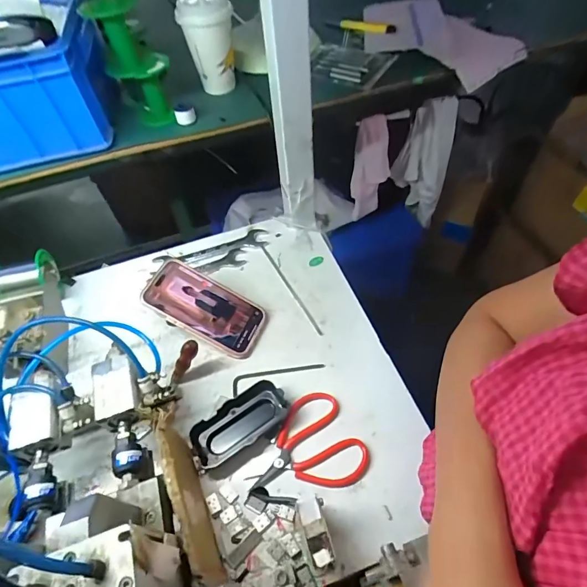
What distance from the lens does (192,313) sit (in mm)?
491

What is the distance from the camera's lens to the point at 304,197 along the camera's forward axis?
22.87 inches

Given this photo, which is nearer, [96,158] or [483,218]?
[96,158]

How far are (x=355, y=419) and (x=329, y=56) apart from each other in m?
0.555

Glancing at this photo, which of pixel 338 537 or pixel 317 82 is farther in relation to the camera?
pixel 317 82

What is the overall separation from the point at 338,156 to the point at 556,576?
0.983 metres

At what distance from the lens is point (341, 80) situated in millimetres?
608

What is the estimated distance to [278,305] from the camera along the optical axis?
1.780ft

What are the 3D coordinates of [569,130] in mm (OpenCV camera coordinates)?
(640, -379, 908)

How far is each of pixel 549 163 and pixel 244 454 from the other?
3.360 ft

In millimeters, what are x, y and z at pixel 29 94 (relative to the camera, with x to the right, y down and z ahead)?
(-310, -233, 459)

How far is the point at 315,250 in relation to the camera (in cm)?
60.4

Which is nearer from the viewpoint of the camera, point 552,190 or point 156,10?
point 156,10

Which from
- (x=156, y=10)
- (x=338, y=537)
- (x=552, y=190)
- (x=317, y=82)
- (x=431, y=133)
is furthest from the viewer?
(x=552, y=190)

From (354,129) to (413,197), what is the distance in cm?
27.1

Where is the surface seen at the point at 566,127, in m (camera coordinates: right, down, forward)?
(0.630, -0.383, 0.902)

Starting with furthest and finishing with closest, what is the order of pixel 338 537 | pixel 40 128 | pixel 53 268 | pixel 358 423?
pixel 53 268 > pixel 40 128 > pixel 358 423 > pixel 338 537

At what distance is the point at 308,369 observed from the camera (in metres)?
0.483

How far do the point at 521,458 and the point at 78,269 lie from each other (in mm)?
1366

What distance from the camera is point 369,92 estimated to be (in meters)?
0.603

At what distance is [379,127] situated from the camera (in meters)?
0.895

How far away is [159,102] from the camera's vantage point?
0.565 meters

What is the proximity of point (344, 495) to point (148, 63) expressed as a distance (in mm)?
620
